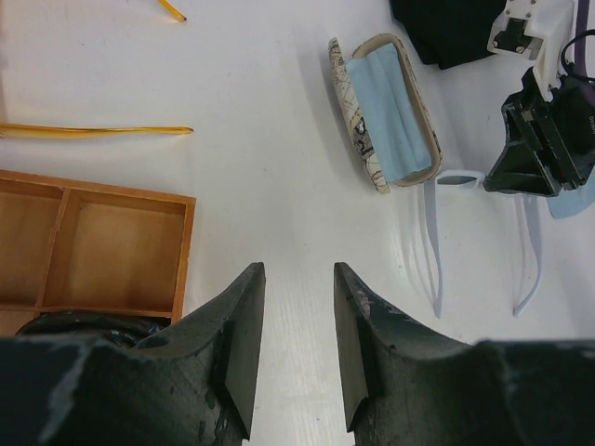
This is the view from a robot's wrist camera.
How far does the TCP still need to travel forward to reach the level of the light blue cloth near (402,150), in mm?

Roughly 213 millimetres ahead of the tips.

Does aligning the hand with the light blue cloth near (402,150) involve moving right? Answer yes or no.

Yes

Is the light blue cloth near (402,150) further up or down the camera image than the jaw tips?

In the camera image, the light blue cloth near (402,150) appears further up.

